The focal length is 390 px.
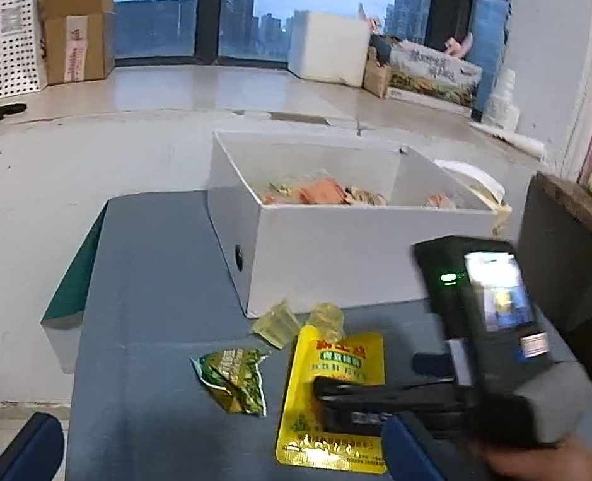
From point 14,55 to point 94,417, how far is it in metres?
0.715

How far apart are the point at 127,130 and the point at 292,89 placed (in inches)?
14.74

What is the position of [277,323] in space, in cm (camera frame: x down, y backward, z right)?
(7.0, -32.6, -1.6)

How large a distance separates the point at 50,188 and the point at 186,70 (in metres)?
0.480

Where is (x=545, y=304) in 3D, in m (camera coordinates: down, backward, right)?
(0.160, -1.045, 0.811)

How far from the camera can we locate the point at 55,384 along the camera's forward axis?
2.267 ft

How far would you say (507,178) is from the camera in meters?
0.729

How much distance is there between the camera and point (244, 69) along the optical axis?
925 millimetres

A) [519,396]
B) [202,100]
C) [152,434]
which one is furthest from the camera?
[202,100]

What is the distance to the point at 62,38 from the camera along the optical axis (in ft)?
2.008

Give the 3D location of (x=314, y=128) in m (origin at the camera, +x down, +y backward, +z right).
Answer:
(-0.167, -0.565, 0.031)

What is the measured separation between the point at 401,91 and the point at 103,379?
89.5 centimetres

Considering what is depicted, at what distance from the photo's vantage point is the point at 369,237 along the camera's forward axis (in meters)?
0.350

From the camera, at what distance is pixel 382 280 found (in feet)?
1.284

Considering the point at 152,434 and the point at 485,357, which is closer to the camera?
the point at 485,357

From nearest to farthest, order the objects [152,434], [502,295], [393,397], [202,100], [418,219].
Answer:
[502,295]
[393,397]
[152,434]
[418,219]
[202,100]

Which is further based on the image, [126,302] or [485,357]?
[126,302]

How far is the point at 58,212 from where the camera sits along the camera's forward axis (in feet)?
1.662

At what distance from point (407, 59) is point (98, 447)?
3.142ft

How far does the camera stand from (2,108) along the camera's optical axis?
1.531 ft

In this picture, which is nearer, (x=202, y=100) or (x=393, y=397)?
(x=393, y=397)

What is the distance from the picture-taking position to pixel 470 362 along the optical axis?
0.176 meters

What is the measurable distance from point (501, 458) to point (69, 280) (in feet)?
2.050
